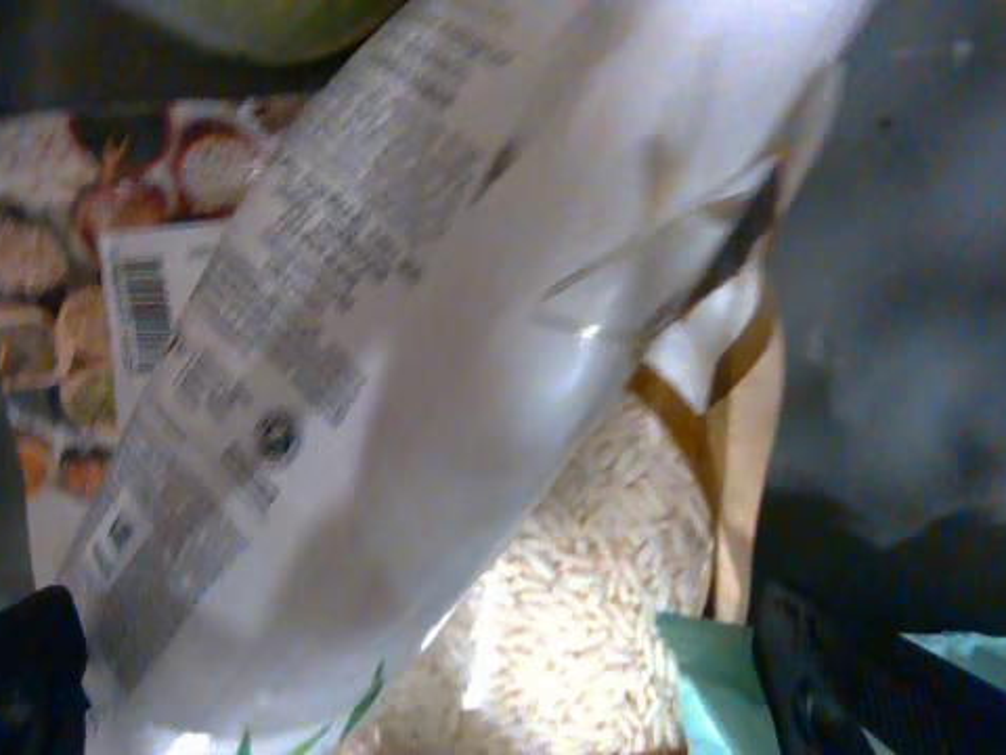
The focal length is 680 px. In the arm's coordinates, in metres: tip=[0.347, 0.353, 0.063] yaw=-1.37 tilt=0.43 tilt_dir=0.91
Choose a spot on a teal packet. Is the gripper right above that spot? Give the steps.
Teal packet: at (705, 693)
Going straight down, the gripper lands at: (416, 619)
Error right in the image ≈ 0.039 m
Error up in the image ≈ -0.012 m
Image right, in the arm's axes = (cos(yaw), sin(yaw)) = (cos(-1.37), sin(-1.37)) = (0.199, -0.980)
Image up, in the arm's axes = (-sin(yaw), cos(yaw)) = (0.980, 0.199)
Move = error right × image right + error up × image up = 0.039 × (0.199, -0.980) + (-0.012) × (0.980, 0.199) = (-0.004, -0.041) m
New position = tip + move = (0.347, 0.353) + (-0.004, -0.041) = (0.343, 0.312) m
Distance to move = √((-0.004)² + (-0.041)²) = 0.041 m
Lined up (within 0.02 m)? 0.041 ≥ 0.02, so no
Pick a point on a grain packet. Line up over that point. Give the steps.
Grain packet: at (47, 233)
Going straight down, the gripper lands at: (416, 619)
Error right in the image ≈ -0.083 m
Error up in the image ≈ 0.056 m
Image right, in the arm's axes = (cos(yaw), sin(yaw)) = (cos(-1.37), sin(-1.37)) = (0.199, -0.980)
Image up, in the arm's axes = (-sin(yaw), cos(yaw)) = (0.980, 0.199)
Move = error right × image right + error up × image up = -0.083 × (0.199, -0.980) + 0.056 × (0.980, 0.199) = (0.038, 0.092) m
New position = tip + move = (0.347, 0.353) + (0.038, 0.092) = (0.385, 0.445) m
Distance to move = √(0.038² + 0.092²) = 0.100 m
Lined up to begin with (within 0.02 m)? 0.100 ≥ 0.02, so no
